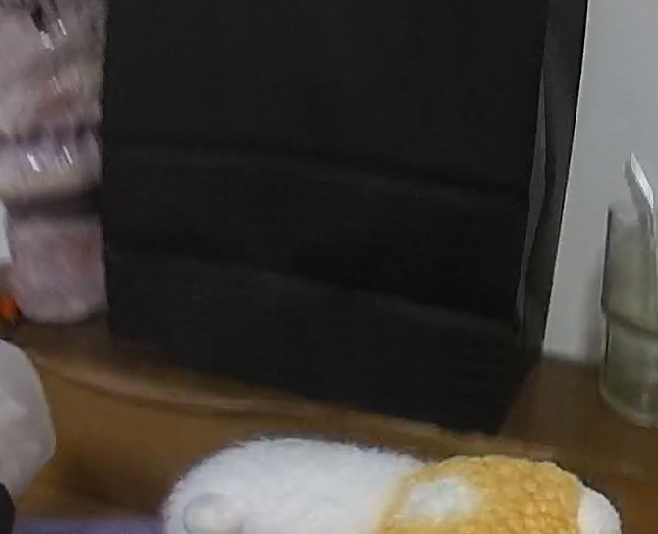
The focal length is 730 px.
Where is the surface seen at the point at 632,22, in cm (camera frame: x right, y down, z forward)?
(16.1, -14.7, 37.5)

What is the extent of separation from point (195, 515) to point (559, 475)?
0.276ft

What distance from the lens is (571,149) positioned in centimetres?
41.1

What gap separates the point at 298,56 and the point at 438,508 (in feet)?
0.866

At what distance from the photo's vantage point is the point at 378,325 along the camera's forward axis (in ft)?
1.217

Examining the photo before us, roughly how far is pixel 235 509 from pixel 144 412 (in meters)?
0.134

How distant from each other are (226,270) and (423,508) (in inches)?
11.02

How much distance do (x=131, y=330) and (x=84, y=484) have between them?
0.144 m

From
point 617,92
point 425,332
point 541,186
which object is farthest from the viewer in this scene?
point 617,92

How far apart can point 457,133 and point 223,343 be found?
0.604ft

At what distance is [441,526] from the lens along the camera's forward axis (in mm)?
133

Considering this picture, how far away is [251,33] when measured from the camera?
35.9cm

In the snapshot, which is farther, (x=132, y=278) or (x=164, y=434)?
(x=132, y=278)

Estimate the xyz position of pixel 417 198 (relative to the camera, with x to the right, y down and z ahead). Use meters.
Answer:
(0.040, -0.032, 0.339)

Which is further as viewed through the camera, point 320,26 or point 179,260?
point 179,260

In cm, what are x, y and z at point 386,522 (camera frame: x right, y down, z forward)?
(1.1, 5.2, 14.1)

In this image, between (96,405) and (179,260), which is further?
(179,260)

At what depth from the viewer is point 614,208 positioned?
1.265ft

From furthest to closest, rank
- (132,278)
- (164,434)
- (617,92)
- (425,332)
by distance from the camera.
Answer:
(132,278) > (617,92) > (425,332) > (164,434)

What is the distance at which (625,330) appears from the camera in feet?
1.212

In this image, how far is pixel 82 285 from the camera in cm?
49.0

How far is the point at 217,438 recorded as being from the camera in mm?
274

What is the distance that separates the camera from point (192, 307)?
16.64 inches
